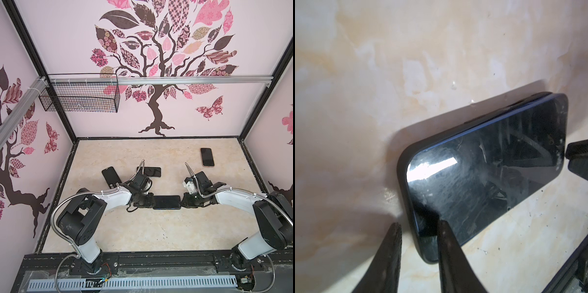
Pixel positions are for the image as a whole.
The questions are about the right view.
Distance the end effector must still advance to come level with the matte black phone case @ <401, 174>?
7 mm.
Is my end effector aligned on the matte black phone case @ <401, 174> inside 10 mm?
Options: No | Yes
No
